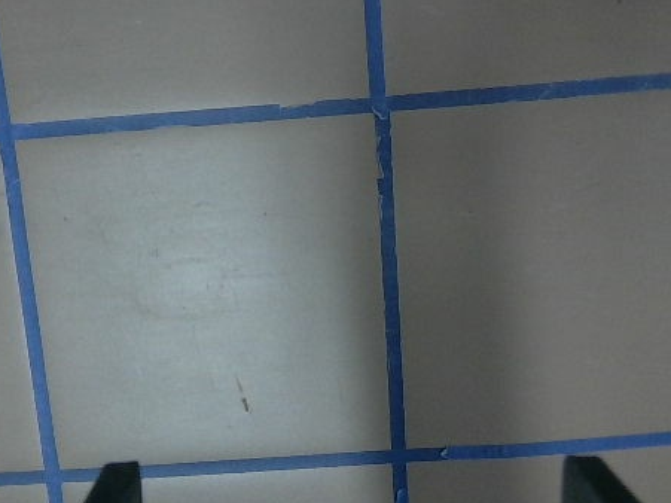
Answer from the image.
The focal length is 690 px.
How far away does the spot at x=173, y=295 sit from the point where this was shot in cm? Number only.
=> 45.5
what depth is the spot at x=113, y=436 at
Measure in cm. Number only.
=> 47.4
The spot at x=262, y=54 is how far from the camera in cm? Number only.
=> 42.4
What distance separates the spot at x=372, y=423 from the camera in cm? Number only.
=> 47.9
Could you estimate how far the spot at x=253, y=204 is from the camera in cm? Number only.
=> 44.4
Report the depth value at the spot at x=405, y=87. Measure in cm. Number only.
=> 43.2
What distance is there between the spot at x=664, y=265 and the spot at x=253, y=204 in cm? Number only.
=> 27.0
